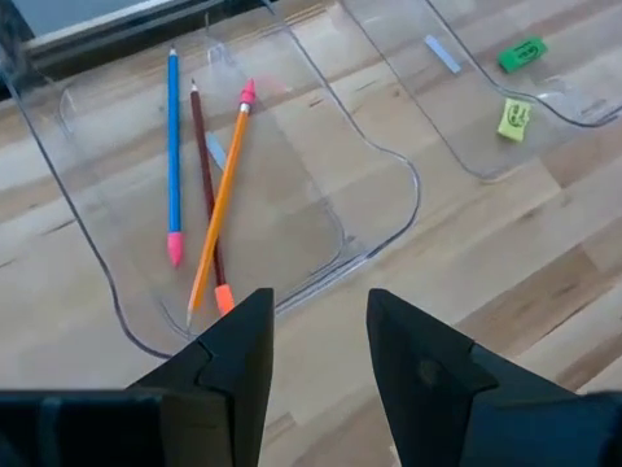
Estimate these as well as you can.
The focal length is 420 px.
The real-world distance between the spot at pixel (172, 349) and the spot at pixel (550, 167) is approximately 35 cm.
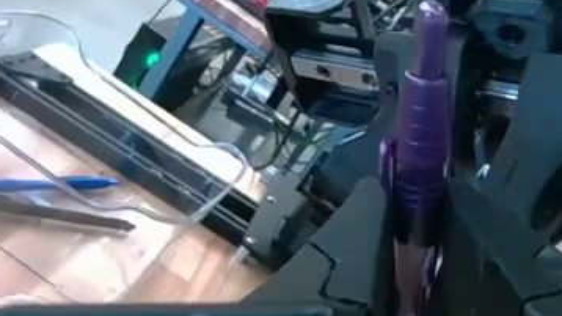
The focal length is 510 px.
The real-world distance between the spot at pixel (358, 260) and the spot at pixel (0, 266) is approximately 41 cm.
